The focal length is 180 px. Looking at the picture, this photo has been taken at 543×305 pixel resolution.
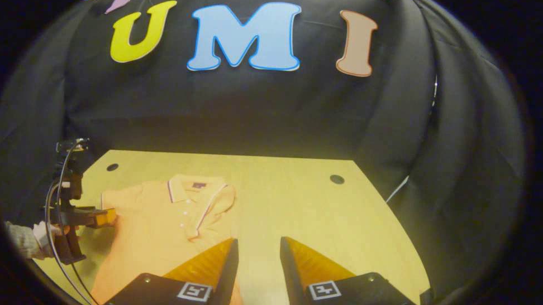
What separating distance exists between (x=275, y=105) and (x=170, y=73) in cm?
38.4

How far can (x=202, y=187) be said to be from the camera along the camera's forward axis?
48.5cm

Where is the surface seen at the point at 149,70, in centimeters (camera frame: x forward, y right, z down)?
(46.2, -42.2, -34.3)

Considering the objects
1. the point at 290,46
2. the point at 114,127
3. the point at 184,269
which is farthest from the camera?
the point at 114,127

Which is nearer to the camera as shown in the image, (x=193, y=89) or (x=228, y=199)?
(x=228, y=199)

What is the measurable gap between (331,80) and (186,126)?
538mm

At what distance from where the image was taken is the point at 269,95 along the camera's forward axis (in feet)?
1.809

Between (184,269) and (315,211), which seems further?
(315,211)

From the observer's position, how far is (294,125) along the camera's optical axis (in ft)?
2.026

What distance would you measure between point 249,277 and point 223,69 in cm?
61.4

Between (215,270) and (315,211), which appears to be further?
(315,211)

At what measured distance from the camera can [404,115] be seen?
1.704 ft

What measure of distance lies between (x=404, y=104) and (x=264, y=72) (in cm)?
51.6

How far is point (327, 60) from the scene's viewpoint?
1.596 feet

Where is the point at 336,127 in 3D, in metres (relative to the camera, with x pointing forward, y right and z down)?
(0.623, 0.240, -0.104)

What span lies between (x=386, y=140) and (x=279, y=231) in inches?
21.55

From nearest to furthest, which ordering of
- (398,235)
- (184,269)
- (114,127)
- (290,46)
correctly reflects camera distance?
(184,269) → (398,235) → (290,46) → (114,127)

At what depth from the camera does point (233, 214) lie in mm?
395

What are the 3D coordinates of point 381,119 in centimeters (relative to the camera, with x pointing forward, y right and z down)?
(57.2, 41.3, -14.8)

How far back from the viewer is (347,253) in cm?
29.5

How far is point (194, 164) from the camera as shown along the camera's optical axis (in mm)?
602

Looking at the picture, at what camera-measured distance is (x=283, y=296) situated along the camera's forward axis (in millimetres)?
205

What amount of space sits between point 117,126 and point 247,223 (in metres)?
0.714
